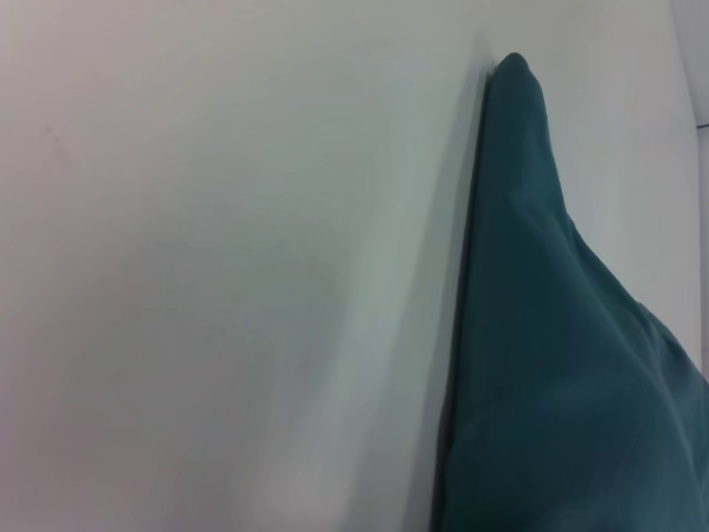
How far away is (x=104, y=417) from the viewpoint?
11.5 cm

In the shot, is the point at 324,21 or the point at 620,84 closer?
the point at 324,21

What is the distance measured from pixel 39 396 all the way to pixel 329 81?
111mm

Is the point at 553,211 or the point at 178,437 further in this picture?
the point at 553,211

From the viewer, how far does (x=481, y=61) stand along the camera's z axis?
0.919 feet

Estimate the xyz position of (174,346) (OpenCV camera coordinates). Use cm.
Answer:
(-3.3, 1.5, 12.9)

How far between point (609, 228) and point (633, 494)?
0.283 meters

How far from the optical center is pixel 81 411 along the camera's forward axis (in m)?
0.112

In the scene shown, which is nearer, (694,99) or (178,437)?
(178,437)

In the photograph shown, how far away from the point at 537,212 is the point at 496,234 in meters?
0.020

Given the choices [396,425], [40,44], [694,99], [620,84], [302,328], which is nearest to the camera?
[40,44]

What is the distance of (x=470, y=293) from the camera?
0.245 m

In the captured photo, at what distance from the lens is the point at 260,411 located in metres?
0.147

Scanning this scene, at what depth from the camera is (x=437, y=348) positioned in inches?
8.75

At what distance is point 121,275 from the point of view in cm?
12.0

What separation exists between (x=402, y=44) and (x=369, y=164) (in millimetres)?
51

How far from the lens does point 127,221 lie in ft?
0.396

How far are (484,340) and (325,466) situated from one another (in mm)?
90

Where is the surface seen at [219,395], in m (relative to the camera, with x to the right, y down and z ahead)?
(-0.026, 0.025, 0.137)

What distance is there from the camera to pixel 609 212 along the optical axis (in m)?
0.465

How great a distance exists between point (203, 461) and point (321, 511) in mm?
43

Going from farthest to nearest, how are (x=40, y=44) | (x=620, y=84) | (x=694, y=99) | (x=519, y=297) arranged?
1. (x=694, y=99)
2. (x=620, y=84)
3. (x=519, y=297)
4. (x=40, y=44)

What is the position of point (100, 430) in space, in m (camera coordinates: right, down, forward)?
(-0.041, 0.027, 0.114)
